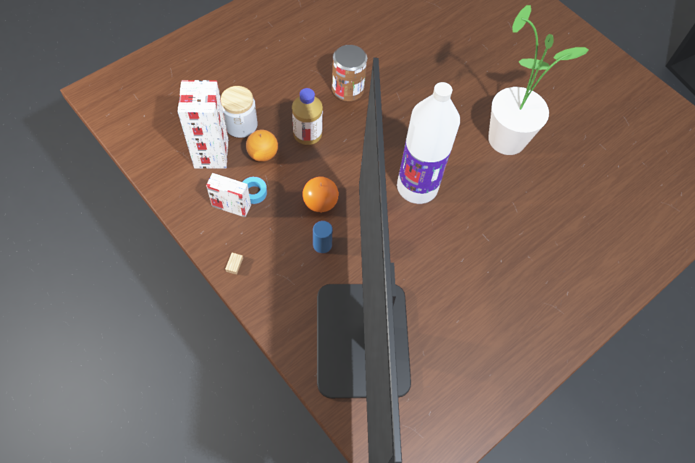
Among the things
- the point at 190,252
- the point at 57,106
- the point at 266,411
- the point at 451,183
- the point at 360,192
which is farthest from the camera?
the point at 57,106

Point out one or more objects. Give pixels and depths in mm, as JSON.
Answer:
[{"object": "bottle", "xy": [307, 118], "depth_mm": 1342}, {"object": "cylinder", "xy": [322, 236], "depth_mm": 1243}]

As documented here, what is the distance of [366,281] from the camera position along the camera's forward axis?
1.071 m

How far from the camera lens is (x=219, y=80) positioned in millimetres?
1497

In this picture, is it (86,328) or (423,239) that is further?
(86,328)

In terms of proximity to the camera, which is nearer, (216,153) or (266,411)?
(216,153)

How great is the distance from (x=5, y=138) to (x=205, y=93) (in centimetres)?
124.6

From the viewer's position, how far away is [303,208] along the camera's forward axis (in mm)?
1348

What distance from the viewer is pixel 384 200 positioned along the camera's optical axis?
0.848 meters

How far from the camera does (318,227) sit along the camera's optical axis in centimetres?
125.2

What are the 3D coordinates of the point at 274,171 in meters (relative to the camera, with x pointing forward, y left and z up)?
(1.388, 0.157, 0.129)

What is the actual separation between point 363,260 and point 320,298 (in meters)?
0.145

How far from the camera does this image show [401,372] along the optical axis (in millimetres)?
1185

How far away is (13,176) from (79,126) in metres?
0.262

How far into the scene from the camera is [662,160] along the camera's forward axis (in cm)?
144.7

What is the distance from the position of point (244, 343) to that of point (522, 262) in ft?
2.888

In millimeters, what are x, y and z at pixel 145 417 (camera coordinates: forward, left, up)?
(1745, 540, -499)

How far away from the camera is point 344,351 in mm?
1198
